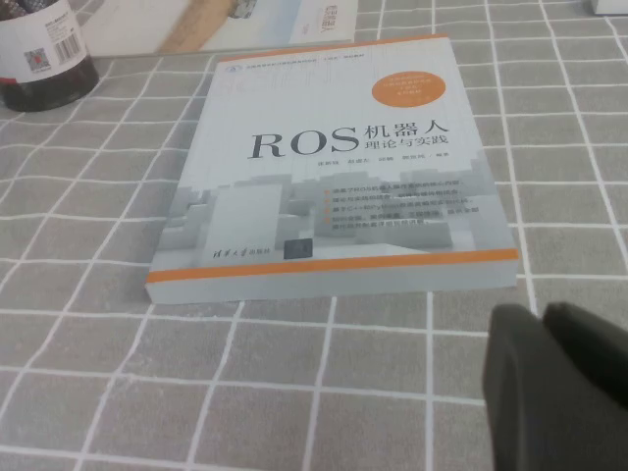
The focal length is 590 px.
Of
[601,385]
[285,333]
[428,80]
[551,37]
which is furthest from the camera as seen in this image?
[551,37]

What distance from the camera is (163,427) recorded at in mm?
256

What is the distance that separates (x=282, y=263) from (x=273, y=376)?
6.0cm

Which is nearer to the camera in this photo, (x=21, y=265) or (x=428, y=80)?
(x=21, y=265)

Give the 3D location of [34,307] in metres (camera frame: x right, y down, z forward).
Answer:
(-0.146, 0.035, 0.321)

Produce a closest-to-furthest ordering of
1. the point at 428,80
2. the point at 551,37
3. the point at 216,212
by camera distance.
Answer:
the point at 216,212
the point at 428,80
the point at 551,37

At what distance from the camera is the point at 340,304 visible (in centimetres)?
29.8

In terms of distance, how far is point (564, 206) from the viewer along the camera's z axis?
1.113ft

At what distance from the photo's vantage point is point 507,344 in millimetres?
103

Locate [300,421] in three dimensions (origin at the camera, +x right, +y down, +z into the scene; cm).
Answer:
(-0.2, 7.6, 25.1)

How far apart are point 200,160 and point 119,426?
0.593ft

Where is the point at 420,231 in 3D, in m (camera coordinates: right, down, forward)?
(0.059, -0.006, 0.308)

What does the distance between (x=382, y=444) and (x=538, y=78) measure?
32.4cm

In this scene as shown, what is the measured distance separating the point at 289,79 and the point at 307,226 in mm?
170

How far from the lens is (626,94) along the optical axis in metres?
0.420

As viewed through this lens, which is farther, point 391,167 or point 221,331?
point 391,167

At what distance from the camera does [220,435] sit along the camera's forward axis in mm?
250

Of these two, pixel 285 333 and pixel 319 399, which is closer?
pixel 319 399

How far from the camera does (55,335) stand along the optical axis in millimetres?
304

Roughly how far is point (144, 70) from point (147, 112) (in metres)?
0.077

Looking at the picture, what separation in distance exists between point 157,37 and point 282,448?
0.452 meters

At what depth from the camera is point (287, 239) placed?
0.314m

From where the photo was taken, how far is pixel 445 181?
1.102ft
